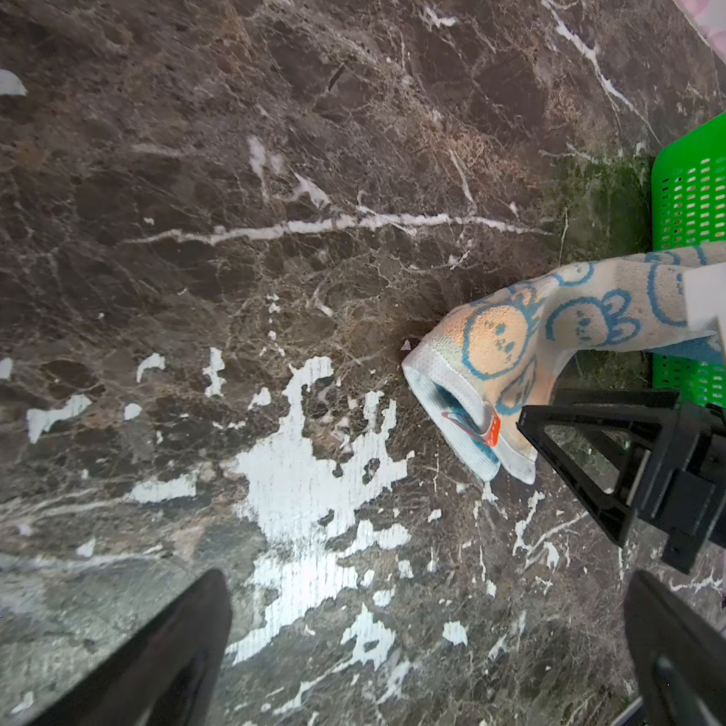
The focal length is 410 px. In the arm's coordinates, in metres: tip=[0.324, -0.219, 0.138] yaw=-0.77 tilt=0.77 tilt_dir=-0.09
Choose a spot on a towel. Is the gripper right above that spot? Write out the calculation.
Towel: at (484, 366)
Spot straight below the gripper: (254, 471)
Gap right in the image ≈ 0.119 m
Gap up in the image ≈ 0.046 m
Image right, in the arm's axes = (cos(yaw), sin(yaw)) = (cos(-0.77), sin(-0.77)) = (0.718, -0.696)
Image up, in the arm's axes = (-sin(yaw), cos(yaw)) = (0.696, 0.718)
Move = gap right × image right + gap up × image up = 0.119 × (0.718, -0.696) + 0.046 × (0.696, 0.718) = (0.117, -0.050) m
New position = tip + move = (0.324, -0.219) + (0.117, -0.050) = (0.441, -0.269) m
Distance to move = √(0.117² + (-0.050)²) = 0.127 m
Lined up (within 0.02 m)? 0.127 ≥ 0.02, so no
